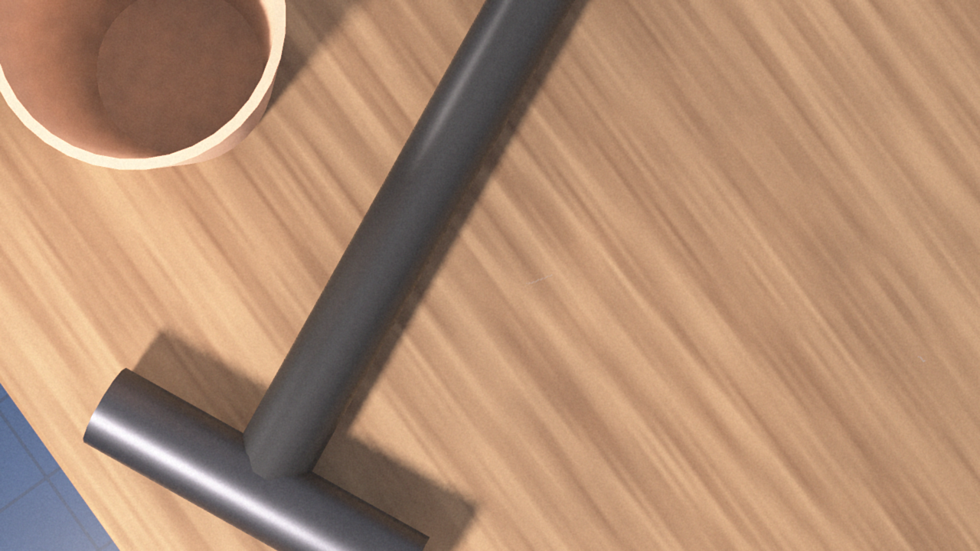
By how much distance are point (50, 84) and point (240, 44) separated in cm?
8.0

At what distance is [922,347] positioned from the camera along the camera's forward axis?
81.0cm

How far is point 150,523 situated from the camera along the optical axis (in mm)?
807

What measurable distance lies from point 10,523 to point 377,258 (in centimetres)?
92.3

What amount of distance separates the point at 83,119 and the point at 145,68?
0.158 feet

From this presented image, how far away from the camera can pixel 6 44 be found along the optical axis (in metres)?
0.719

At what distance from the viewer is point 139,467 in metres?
0.787

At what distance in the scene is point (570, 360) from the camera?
31.88 inches

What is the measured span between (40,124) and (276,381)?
12.7 cm

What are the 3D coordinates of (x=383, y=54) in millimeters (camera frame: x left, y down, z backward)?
(35, -71, -816)

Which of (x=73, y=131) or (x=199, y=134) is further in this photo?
(x=199, y=134)

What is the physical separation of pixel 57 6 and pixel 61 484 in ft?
3.046

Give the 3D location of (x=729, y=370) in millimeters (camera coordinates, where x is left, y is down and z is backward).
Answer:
(-77, 30, -809)

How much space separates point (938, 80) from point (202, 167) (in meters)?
0.239

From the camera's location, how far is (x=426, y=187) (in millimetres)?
788

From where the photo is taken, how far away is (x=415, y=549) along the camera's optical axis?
0.783m

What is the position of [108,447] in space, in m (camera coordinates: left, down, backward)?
(0.119, 0.054, -0.787)

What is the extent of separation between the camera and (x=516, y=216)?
813mm

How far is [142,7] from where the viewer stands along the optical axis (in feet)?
2.667

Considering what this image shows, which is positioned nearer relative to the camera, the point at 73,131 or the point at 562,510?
the point at 73,131
